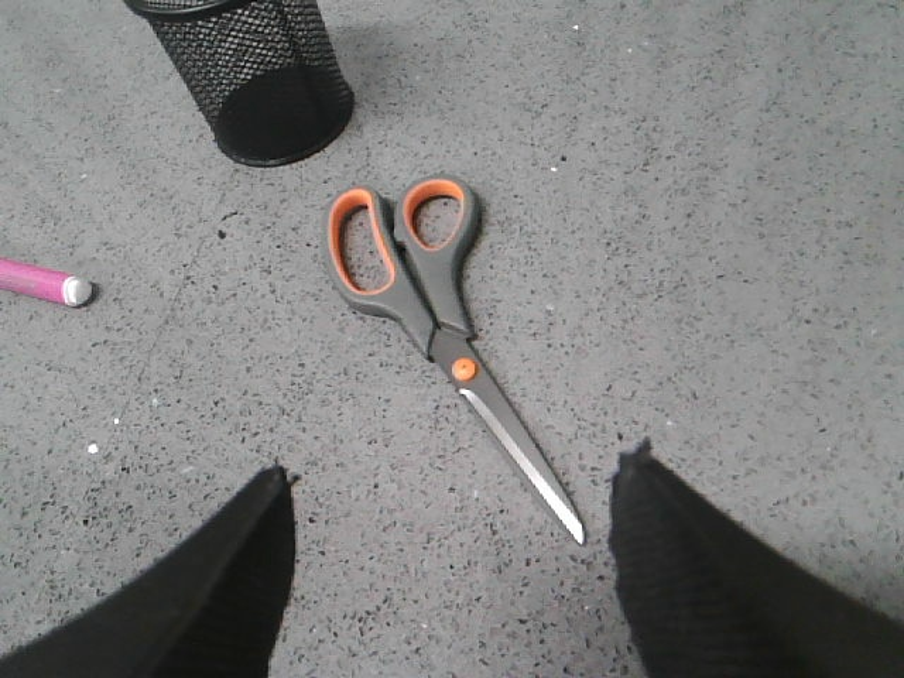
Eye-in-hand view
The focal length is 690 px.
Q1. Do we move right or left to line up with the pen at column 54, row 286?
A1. Left

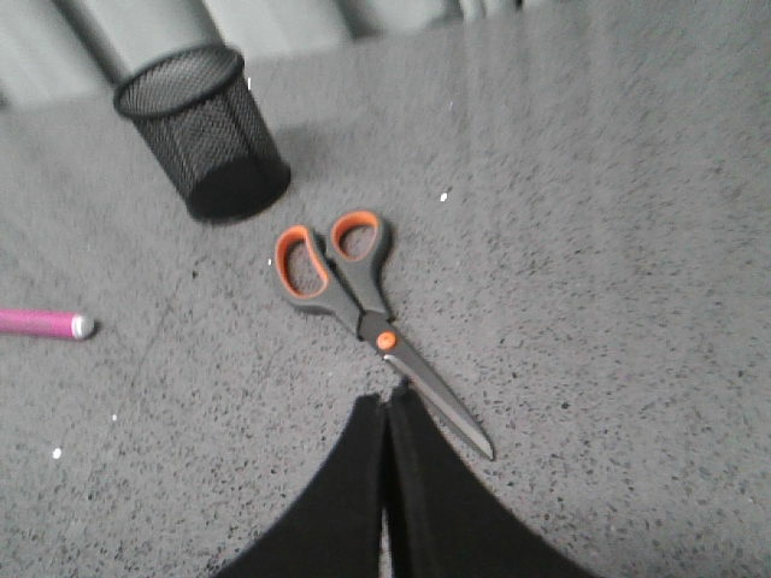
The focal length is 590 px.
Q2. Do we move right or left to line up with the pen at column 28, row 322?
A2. Left

